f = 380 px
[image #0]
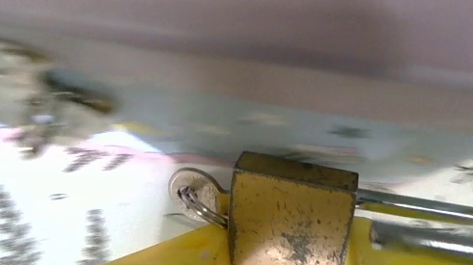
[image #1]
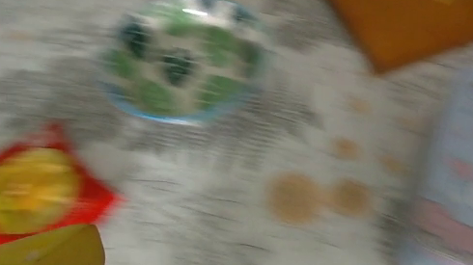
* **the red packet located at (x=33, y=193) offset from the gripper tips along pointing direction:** 13.3 cm
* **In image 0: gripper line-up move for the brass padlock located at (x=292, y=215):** right by 0.0 cm, up by 1.3 cm
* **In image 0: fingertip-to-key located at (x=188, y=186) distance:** 3.0 cm
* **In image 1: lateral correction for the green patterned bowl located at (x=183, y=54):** left by 8.9 cm
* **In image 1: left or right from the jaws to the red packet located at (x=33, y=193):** left
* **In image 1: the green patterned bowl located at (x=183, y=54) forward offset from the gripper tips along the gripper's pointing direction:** 24.6 cm
